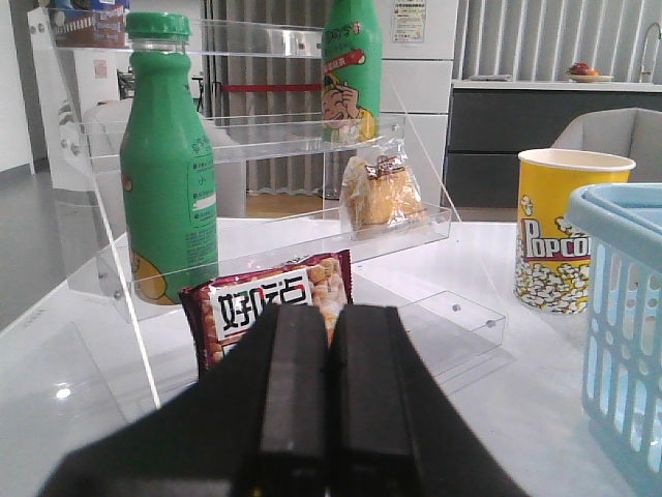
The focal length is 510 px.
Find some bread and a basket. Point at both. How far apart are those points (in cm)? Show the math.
Bread: pixel (382, 198), depth: about 50.3 cm
Basket: pixel (621, 312), depth: about 34.7 cm
Difference across the image: about 16.9 cm
Depth difference = 50.3 - 34.7 = 15.6 cm
Straight-line distance = sqrt(difference across the image^2 + depth difference^2) = sqrt(16.9^2 + 15.6^2) = 23.0 cm
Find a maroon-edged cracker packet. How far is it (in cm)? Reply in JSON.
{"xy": [245, 298], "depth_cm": 36.3}
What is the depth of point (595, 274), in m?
0.380
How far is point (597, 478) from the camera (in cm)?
35.9
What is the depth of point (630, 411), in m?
0.349
